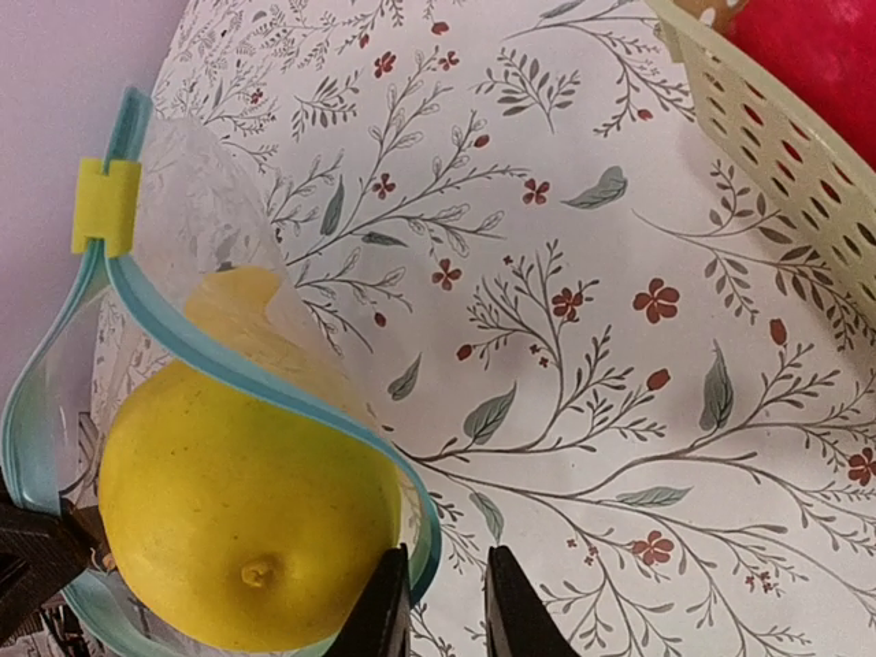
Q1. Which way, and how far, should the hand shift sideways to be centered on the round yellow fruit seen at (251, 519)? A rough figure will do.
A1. Something like 0.04 m left.

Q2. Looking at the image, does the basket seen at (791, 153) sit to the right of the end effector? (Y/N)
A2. Y

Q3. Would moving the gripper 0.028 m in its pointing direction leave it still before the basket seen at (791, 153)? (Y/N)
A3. Y

